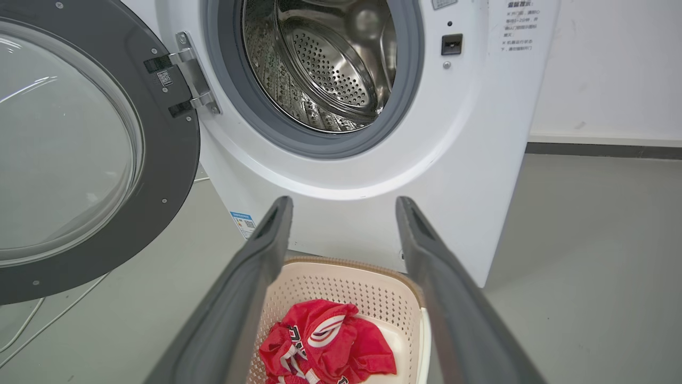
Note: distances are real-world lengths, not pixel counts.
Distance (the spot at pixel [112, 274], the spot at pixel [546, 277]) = 46.5 inches
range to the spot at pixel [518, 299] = 20.9 inches
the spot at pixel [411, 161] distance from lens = 16.4 inches
